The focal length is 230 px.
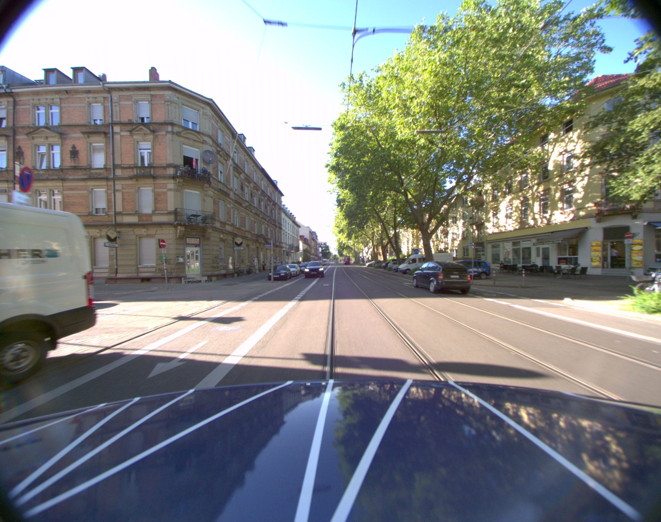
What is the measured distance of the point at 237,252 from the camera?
2600 cm

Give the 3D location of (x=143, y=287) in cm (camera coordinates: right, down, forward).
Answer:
(-1352, 170, 1663)

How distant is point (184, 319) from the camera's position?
718cm

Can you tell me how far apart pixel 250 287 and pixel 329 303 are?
8934 millimetres

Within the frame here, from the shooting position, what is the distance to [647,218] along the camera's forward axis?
691 inches

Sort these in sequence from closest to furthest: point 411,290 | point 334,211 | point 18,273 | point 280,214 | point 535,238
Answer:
point 18,273 → point 411,290 → point 535,238 → point 280,214 → point 334,211

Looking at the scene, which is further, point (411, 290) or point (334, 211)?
point (334, 211)

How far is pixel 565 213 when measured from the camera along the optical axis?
21.5m

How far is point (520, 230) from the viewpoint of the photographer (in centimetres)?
2669

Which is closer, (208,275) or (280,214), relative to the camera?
(208,275)

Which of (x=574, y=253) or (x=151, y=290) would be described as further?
(x=574, y=253)

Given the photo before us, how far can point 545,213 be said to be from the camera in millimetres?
23781

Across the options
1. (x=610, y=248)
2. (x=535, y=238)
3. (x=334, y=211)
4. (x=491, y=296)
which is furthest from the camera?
(x=334, y=211)

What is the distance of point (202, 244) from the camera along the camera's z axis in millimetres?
19365

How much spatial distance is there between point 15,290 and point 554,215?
32768 millimetres

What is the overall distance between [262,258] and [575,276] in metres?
34.5

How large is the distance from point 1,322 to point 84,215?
21853mm

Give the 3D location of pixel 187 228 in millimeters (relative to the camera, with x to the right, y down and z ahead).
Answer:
(-11501, -2820, 18519)

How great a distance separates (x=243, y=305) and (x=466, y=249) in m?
38.7

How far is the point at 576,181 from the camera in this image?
66.8 ft

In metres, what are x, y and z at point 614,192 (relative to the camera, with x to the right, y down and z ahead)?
(15.38, -3.89, 12.61)

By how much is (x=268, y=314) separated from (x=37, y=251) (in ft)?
16.7

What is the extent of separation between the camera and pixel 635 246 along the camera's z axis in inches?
697
